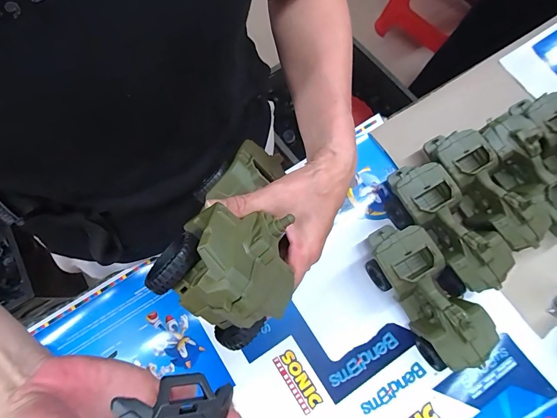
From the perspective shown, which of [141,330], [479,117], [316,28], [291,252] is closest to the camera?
[291,252]

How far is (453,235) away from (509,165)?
0.522 feet

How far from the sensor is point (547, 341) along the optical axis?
50.7 centimetres

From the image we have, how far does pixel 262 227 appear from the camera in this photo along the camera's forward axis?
0.760ft

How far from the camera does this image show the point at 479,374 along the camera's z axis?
0.49 m

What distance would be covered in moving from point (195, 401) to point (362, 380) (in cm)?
35.2

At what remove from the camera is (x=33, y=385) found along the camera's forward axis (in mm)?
198

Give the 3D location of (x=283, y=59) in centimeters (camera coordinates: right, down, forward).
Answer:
(0.4, -14.8, 33.1)

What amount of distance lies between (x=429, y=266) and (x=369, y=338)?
12.8cm

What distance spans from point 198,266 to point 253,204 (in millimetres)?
62

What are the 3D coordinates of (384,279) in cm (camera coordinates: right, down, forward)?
(13.8, 9.3, 47.0)

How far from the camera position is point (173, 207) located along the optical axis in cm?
33.1

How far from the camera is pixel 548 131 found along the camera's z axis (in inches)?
20.72

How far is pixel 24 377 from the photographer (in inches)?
7.99

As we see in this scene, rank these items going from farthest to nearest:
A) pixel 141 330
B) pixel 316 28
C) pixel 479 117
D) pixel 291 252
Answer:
pixel 479 117, pixel 141 330, pixel 316 28, pixel 291 252

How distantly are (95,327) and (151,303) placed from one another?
0.08 m

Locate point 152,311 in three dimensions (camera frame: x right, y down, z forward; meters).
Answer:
(-0.180, 0.145, 0.474)

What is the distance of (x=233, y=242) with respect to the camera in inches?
8.51

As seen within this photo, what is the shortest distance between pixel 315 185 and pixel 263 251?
0.07m

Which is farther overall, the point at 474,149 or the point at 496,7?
the point at 496,7

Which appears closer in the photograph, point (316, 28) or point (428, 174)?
point (316, 28)

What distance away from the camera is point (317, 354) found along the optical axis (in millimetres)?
478

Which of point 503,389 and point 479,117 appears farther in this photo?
point 479,117
